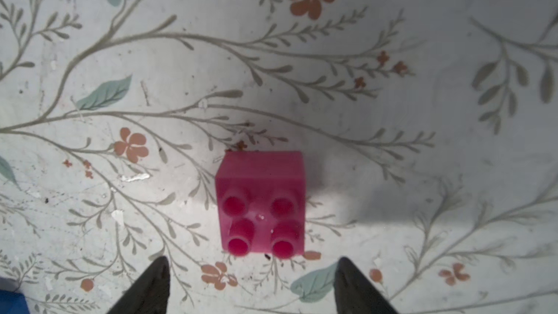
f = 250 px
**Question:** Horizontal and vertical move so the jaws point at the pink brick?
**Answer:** right: 0.002m / up: 0.034m

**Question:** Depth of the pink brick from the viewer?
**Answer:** 0.083m

